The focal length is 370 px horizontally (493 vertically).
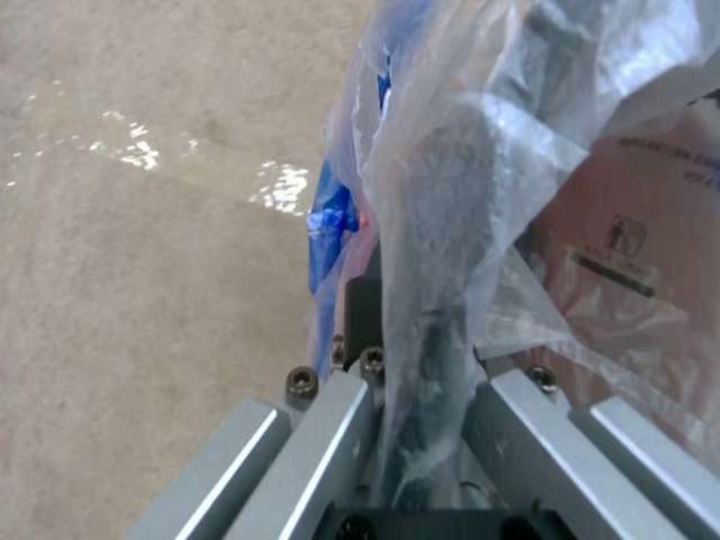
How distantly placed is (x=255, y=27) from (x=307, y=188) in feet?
0.54

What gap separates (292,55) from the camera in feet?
1.48

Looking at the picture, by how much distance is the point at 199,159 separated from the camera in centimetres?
44.9

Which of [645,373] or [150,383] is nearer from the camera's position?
[645,373]

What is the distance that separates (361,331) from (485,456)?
0.143 ft

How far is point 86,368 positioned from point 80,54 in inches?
11.44

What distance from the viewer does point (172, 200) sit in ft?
1.45

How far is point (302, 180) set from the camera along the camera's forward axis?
45.0cm

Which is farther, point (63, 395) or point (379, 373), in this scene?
point (63, 395)

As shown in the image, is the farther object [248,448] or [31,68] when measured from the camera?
[31,68]

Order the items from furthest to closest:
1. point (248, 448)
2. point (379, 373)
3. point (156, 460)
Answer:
point (156, 460)
point (379, 373)
point (248, 448)

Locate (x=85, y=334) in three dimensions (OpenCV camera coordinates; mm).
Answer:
(-312, 56, 417)

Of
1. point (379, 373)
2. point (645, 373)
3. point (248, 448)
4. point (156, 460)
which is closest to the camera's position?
point (248, 448)

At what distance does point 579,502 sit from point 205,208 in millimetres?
448

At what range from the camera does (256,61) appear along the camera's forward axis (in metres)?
0.46

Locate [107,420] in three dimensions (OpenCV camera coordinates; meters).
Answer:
(-0.281, 0.126, 0.408)

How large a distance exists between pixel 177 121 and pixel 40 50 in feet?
0.59

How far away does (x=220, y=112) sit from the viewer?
17.89 inches

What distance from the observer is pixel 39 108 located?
44.3 centimetres

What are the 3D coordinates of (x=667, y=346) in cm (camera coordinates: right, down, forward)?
(13.3, 2.5, 15.6)

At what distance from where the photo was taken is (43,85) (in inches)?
17.60

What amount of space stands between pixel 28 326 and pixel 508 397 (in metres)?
0.53

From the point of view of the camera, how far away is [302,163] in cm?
45.1
